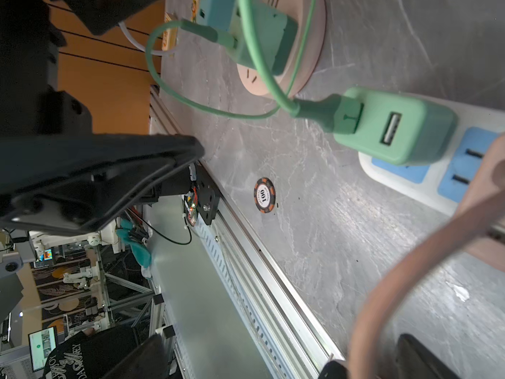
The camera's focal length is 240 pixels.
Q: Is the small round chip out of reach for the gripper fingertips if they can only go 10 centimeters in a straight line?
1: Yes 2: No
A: 1: Yes
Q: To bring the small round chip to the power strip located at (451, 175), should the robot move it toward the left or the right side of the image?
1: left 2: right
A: 2: right
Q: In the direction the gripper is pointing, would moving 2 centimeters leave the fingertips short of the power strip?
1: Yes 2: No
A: 1: Yes
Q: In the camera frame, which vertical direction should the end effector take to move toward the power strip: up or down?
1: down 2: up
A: 2: up
